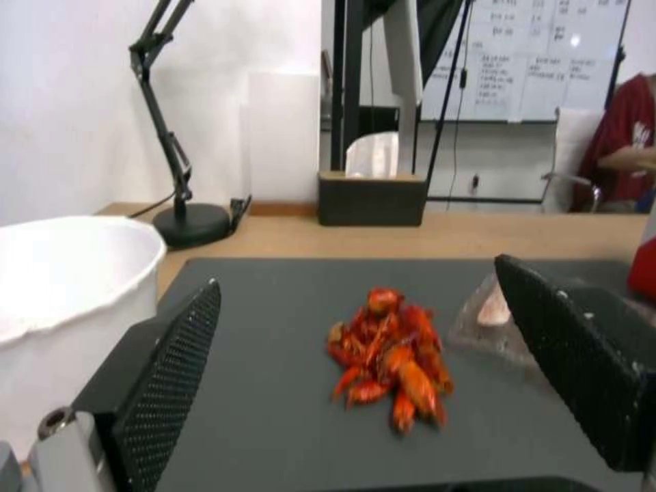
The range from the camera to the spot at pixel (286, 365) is 13.6 inches.
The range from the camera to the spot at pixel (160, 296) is 17.9 inches.
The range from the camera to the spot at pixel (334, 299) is 18.1 inches.
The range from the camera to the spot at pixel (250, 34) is 27.8 inches.
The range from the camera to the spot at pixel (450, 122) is 100.3 inches.
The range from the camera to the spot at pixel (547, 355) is 3.5 inches.
